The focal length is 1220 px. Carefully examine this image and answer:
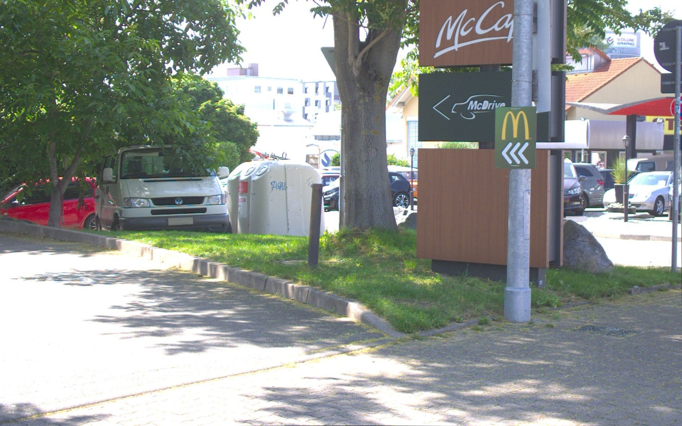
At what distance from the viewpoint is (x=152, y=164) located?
2162 centimetres

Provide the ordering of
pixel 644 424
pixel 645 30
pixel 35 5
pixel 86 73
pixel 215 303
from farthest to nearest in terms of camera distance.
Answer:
pixel 35 5, pixel 86 73, pixel 645 30, pixel 215 303, pixel 644 424

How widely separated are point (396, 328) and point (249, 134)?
2156 inches

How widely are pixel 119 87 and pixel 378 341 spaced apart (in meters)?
11.0

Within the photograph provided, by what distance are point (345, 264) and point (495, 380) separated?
4.68 m

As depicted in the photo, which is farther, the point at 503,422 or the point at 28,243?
the point at 28,243

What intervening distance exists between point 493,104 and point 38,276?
5.15m

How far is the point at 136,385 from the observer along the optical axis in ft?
23.2

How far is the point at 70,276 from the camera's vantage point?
12.8 m

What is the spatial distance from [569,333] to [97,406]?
4.33 meters

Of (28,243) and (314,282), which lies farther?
(28,243)

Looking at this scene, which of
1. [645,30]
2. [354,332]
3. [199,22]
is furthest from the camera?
[199,22]

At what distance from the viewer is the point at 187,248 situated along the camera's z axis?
14268 millimetres

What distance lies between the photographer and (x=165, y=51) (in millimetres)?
22368

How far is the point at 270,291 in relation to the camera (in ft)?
37.9

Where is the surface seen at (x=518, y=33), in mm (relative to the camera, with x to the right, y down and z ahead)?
(1678, -1618, 11342)

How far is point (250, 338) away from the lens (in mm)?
8762

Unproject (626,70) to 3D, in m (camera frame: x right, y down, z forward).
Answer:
(16.30, -7.77, 69.08)

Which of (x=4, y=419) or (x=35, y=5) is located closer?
(x=4, y=419)

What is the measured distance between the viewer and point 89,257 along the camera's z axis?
1491cm

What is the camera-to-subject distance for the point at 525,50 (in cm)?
982

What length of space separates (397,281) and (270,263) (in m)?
2.22

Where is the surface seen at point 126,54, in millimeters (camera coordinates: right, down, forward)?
(-3329, -2404, 19131)
